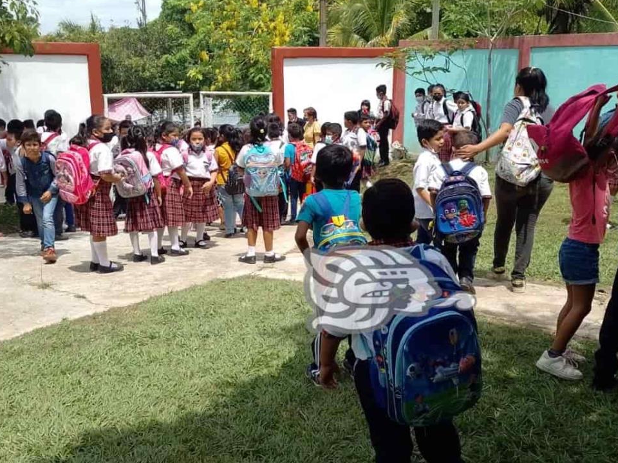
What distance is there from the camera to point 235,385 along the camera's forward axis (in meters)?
4.02

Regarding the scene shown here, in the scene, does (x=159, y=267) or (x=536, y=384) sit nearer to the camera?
(x=536, y=384)

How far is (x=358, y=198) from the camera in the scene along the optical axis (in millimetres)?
3846

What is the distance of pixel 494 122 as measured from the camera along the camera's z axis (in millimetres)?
14059

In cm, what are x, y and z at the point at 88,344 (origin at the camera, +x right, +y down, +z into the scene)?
(-152, 78, 478)

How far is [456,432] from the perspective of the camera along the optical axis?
2661 mm

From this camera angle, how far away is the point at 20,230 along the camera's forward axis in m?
9.30

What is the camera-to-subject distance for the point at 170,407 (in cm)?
376

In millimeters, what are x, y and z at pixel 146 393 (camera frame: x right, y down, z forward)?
(-925, 925, 3943)

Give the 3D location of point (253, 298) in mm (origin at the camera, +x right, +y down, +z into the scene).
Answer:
(-464, 555, 5792)

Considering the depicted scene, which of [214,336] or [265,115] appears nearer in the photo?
[214,336]

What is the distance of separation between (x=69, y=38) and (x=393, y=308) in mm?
31015

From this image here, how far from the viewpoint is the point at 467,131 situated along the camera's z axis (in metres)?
5.04

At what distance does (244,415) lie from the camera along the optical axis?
363 centimetres

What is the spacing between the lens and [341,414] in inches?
141

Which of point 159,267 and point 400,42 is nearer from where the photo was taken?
point 159,267

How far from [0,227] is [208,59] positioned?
49.6 ft

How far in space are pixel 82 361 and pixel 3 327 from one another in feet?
4.29

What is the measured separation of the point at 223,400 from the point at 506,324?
2215 mm

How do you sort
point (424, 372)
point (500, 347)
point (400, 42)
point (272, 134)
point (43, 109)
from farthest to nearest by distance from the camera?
point (400, 42) > point (43, 109) > point (272, 134) > point (500, 347) > point (424, 372)

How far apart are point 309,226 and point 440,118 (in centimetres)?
881

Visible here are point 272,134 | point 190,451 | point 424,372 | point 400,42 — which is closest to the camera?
point 424,372

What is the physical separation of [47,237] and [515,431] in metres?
5.60
